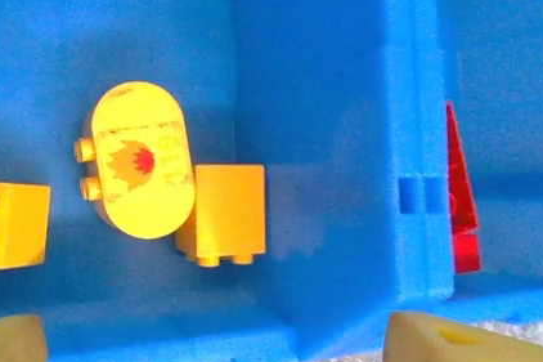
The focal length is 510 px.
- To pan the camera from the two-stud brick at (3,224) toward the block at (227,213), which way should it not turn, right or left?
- left
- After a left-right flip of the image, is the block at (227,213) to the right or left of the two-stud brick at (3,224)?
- left
